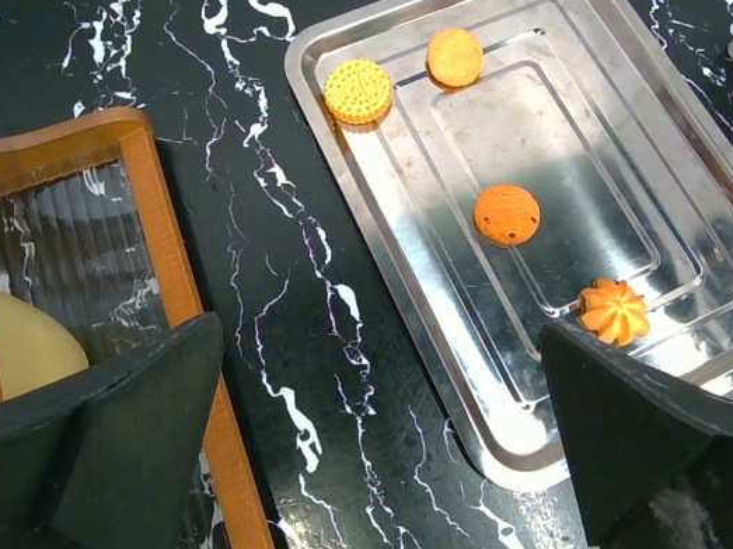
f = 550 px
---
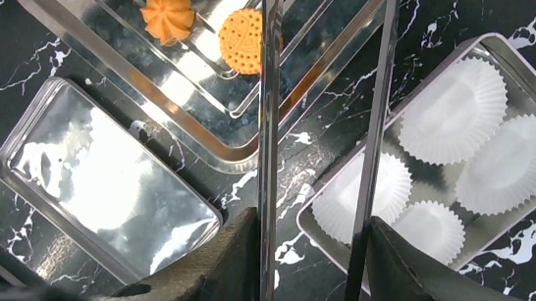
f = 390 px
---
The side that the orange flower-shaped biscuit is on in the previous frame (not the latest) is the right.
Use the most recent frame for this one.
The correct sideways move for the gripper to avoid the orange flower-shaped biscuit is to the right.
